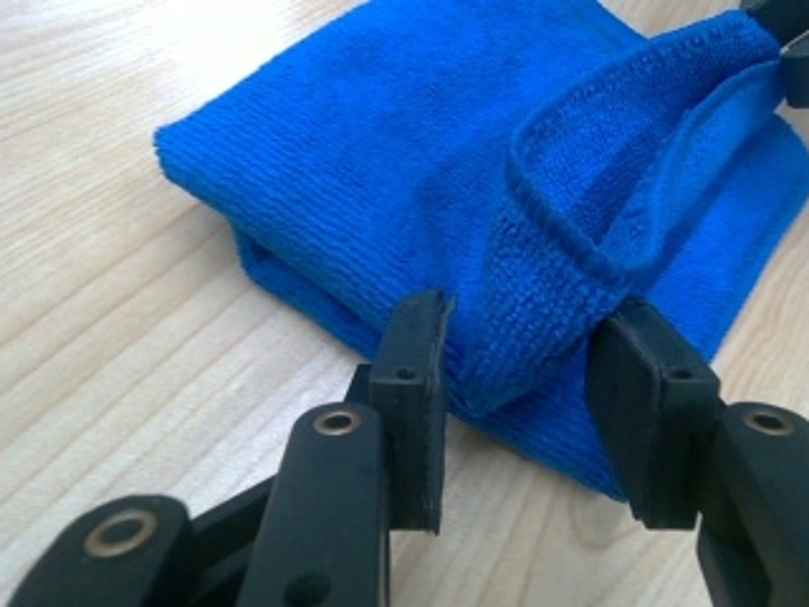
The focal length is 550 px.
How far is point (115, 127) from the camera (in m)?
0.162
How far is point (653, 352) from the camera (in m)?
0.078
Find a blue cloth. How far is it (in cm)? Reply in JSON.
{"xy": [600, 145], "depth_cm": 11.9}
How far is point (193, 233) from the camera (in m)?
0.148
